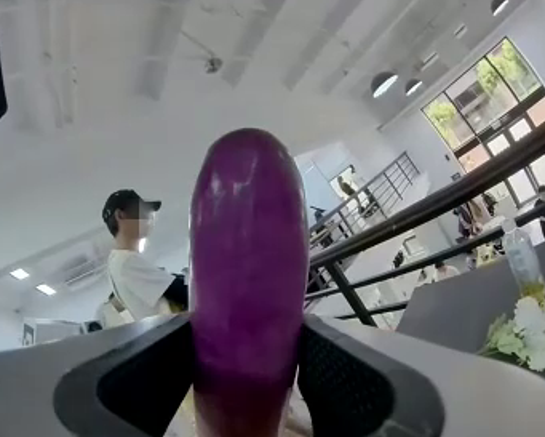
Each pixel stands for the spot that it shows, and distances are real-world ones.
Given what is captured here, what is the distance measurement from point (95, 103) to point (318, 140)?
4100 mm

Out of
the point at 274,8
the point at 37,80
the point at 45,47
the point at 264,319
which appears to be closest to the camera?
the point at 264,319

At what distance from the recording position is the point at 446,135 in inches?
235.42

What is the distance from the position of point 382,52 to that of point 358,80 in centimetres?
92.8

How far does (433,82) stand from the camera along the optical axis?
210.12 inches

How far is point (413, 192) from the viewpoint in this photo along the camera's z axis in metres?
5.922

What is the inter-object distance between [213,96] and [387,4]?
3.704 metres

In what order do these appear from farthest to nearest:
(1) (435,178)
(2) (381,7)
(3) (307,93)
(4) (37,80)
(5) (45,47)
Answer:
(1) (435,178) → (3) (307,93) → (2) (381,7) → (4) (37,80) → (5) (45,47)

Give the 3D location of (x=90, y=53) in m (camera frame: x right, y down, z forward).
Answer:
(-1.783, -1.634, 1.691)

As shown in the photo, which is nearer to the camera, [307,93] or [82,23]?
[82,23]

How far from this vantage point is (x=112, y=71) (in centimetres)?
204.8

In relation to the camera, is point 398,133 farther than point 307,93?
Yes

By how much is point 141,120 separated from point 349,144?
15.623ft

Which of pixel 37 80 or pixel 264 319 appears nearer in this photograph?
pixel 264 319

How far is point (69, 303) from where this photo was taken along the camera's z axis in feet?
16.987

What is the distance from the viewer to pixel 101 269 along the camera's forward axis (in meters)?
5.855

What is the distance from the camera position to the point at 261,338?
0.079 meters

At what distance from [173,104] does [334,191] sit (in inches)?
163.32

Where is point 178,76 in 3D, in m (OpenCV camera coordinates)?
(-1.237, -1.908, 2.767)

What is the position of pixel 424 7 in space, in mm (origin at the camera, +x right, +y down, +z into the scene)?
(3346, -4339, 3647)

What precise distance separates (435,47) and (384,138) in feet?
9.525

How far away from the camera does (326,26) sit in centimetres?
348.4

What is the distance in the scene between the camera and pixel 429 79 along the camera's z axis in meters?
5.304
